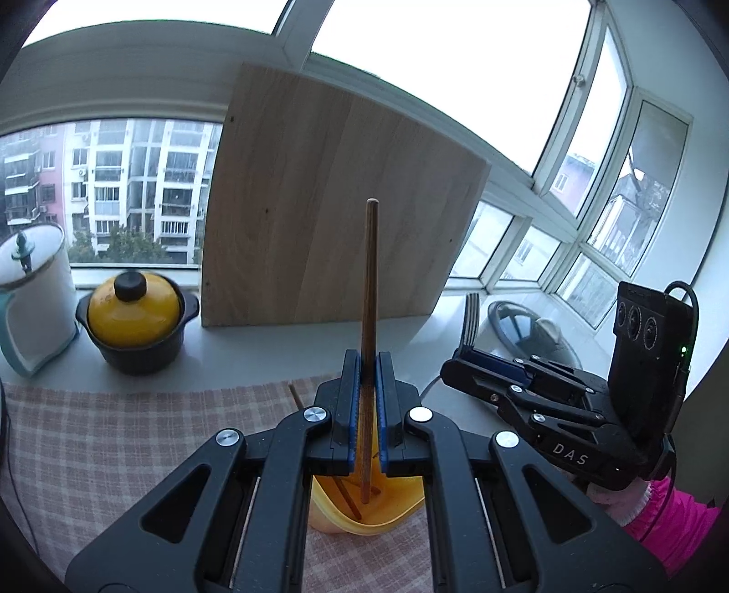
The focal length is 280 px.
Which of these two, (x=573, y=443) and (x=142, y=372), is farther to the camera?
(x=142, y=372)

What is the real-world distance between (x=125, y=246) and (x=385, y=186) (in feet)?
1.67

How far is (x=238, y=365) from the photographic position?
0.39m

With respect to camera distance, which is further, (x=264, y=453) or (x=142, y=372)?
(x=142, y=372)

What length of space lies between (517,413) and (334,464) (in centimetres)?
10.8

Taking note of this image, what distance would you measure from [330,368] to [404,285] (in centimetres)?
26.0

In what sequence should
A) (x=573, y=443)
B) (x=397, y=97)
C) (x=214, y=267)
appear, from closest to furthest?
(x=573, y=443)
(x=214, y=267)
(x=397, y=97)

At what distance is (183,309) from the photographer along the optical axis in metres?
0.34

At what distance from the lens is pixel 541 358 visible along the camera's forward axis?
189 millimetres

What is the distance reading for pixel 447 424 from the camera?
2.87 inches

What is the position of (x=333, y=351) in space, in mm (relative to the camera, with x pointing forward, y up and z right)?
(498, -114, -57)

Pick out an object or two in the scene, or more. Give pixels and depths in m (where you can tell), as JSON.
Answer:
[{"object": "checked cloth", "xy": [114, 447]}, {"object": "white kettle", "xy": [32, 292]}, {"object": "yellow tub", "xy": [365, 516]}, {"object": "fork", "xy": [470, 319], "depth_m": 0.181}, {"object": "wooden board", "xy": [337, 201], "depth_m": 0.436}, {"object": "wooden chopstick", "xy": [368, 283]}]

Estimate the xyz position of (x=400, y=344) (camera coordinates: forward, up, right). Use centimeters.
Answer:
(58.4, -11.8, 7.4)

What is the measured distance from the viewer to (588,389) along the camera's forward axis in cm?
14.2

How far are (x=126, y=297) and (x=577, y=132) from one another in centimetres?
147.8

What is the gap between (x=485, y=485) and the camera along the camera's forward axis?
6.0cm

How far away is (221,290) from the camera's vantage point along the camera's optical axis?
40.8cm

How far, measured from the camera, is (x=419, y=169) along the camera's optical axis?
0.48 meters
